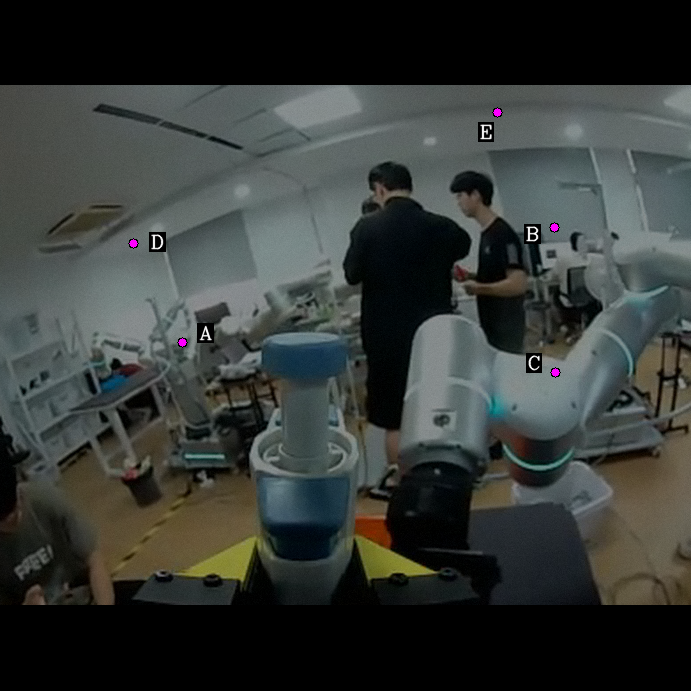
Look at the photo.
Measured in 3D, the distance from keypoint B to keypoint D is 6.27 m.
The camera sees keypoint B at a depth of 4.50 m.
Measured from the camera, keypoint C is 0.36 m away.
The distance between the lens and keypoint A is 3.35 m.
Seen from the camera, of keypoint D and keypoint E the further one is keypoint D.
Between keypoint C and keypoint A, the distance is 3.47 m.
